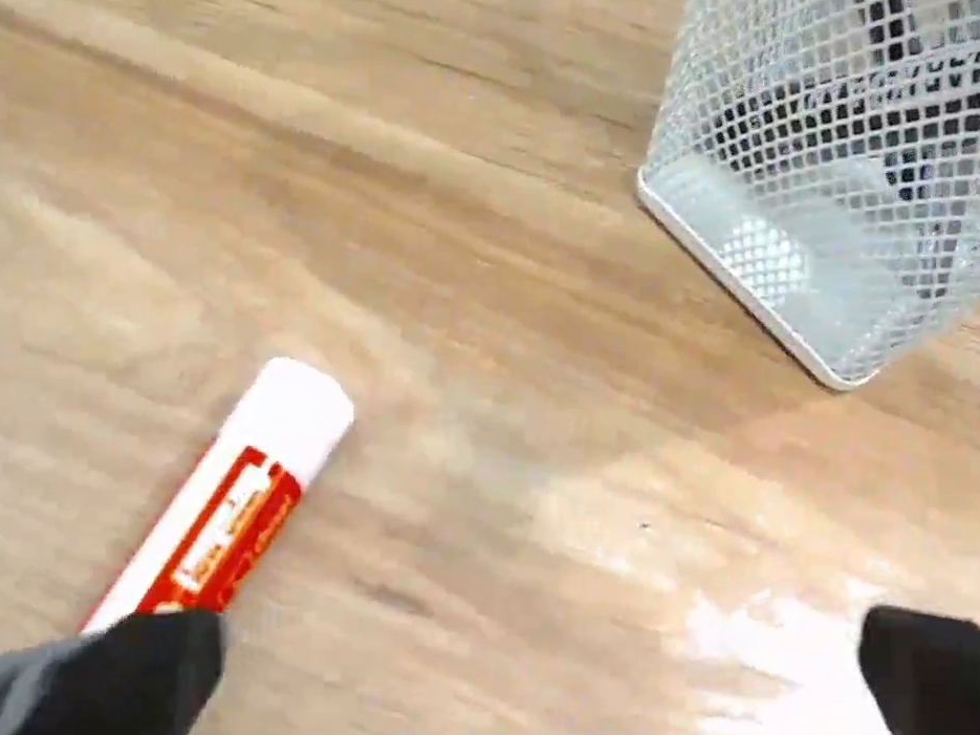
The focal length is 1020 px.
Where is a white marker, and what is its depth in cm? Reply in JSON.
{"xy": [234, 515], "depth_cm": 15.7}
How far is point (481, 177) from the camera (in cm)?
22.6
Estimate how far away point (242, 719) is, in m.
0.159
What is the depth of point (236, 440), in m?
0.164
